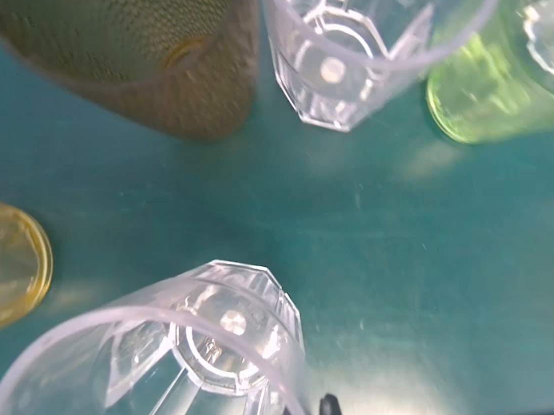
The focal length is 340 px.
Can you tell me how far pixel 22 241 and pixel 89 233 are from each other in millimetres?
27

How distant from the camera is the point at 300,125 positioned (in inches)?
7.61

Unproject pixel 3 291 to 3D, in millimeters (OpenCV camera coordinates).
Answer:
(-117, 34, 155)

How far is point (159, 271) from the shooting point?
0.613 feet

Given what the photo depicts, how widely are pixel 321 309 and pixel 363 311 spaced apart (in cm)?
2.4

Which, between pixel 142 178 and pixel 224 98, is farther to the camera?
pixel 142 178

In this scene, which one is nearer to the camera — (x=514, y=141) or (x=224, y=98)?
(x=224, y=98)

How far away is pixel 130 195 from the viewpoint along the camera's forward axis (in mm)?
190

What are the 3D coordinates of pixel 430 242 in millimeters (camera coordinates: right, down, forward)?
(91, 20, 189)

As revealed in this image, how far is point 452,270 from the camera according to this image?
18.7cm

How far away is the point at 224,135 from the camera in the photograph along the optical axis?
0.189 meters

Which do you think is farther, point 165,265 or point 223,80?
point 165,265

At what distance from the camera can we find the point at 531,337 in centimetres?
18.4

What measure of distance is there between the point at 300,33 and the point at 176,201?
0.370 feet

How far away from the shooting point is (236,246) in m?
0.188

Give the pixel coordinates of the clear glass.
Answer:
[154,389]

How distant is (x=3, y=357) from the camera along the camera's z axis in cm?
18.3

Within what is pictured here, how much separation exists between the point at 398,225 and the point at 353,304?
0.163 feet
